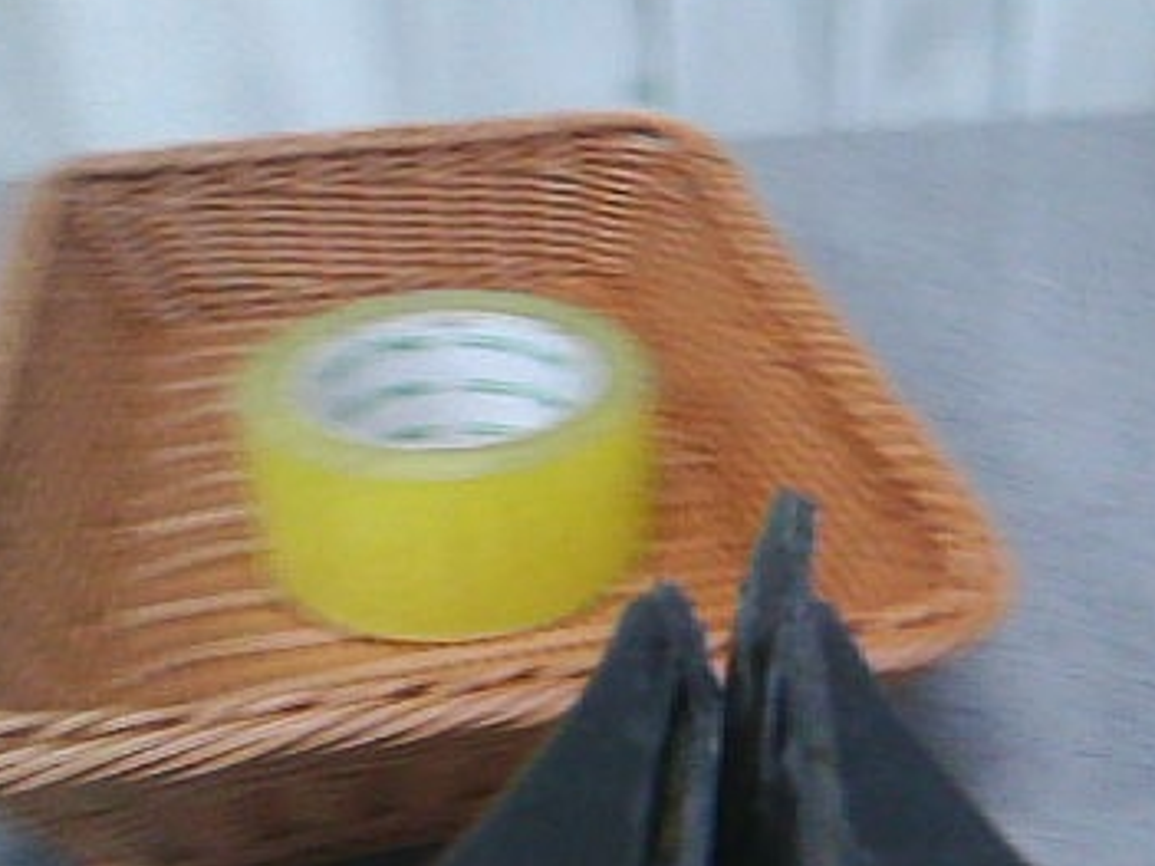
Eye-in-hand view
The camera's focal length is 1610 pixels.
### will need to grip the yellow tape roll, how wide is it
Use centimetres.
about 10.5 cm

### I'd like the distance from the camera to the yellow tape roll. Use centimetres.
about 40.1 cm

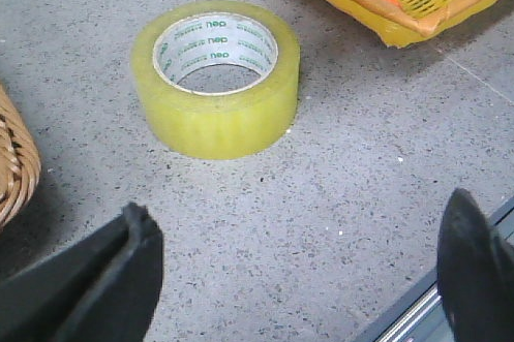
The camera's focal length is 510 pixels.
### I'd like the distance from the camera to the brown wicker basket seen at 8,152. Use centimetres.
about 25.5 cm

